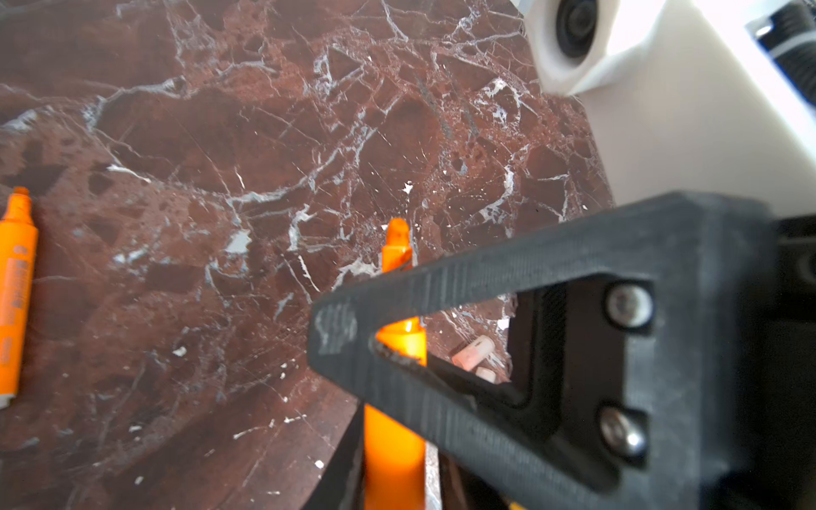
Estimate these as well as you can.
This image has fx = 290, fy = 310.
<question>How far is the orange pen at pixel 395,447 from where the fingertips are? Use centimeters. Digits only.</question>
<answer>2.3</answer>
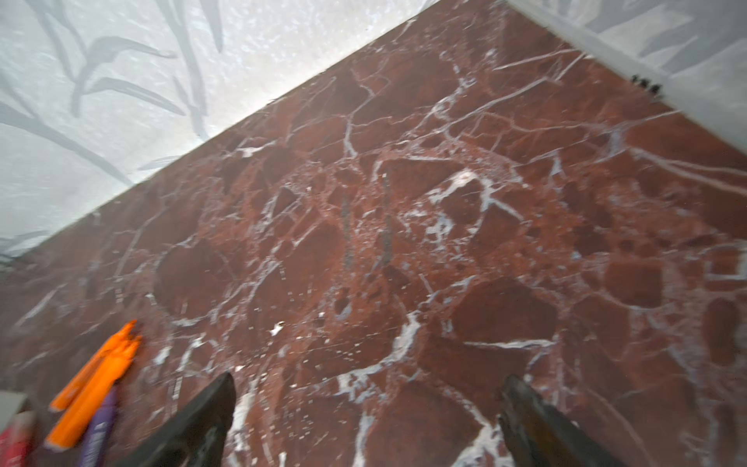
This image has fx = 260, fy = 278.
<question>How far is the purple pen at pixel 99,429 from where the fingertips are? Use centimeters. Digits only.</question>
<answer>36.0</answer>
